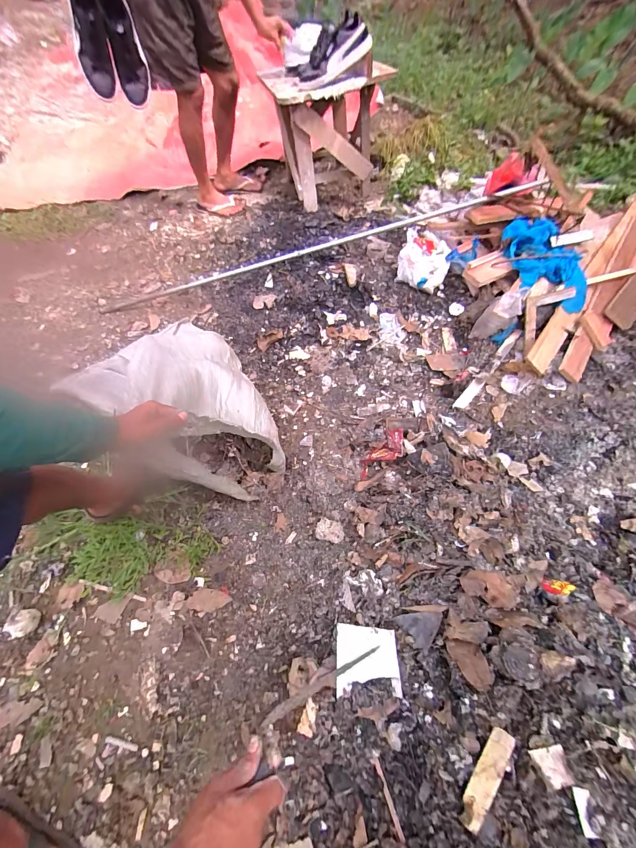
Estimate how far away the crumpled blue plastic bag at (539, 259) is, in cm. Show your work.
Endpoints: (513, 220), (580, 311)
Physical size ≈ 40.6 cm
Size in pixels = √((580 − 513)² + (311 − 220)²) = 113 px
Focal length ≈ 340 px
Distance = focal length × physical size / size in pixels = 340 × 40.6 / 113 = 122.2 cm
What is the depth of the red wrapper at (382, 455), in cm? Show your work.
Endpoints: (402, 428), (361, 480)
Physical size ≈ 18.8 cm
Size in pixels = √((402 − 361)² + (480 − 428)²) = 66 px
Distance = focal length × physical size / size in pixels = 340 × 18.8 / 66 = 96.8 cm
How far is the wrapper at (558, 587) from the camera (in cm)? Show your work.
Endpoints: (540, 585), (575, 589)
Physical size ≈ 7.5 cm
Size in pixels = √((575 − 540)² + (589 − 585)²) = 35 px
Distance = focal length × physical size / size in pixels = 340 × 7.5 / 35 = 72.9 cm
